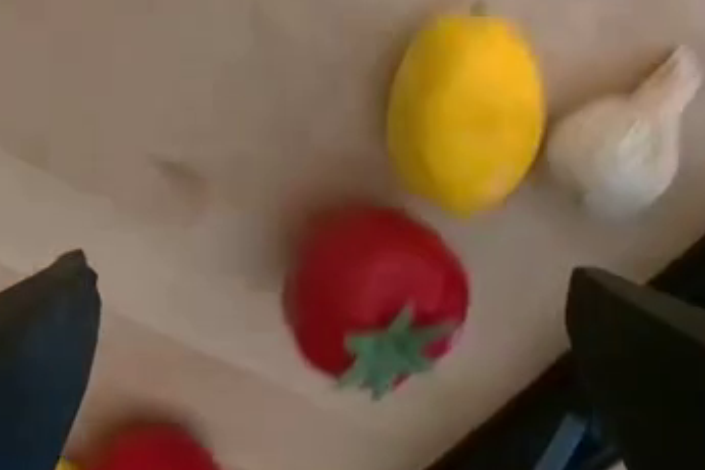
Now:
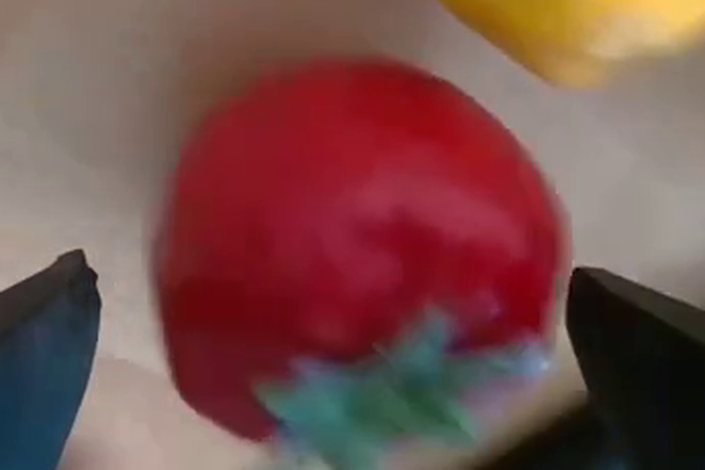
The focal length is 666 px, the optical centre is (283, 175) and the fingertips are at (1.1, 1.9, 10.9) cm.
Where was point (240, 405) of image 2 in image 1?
[338, 349]
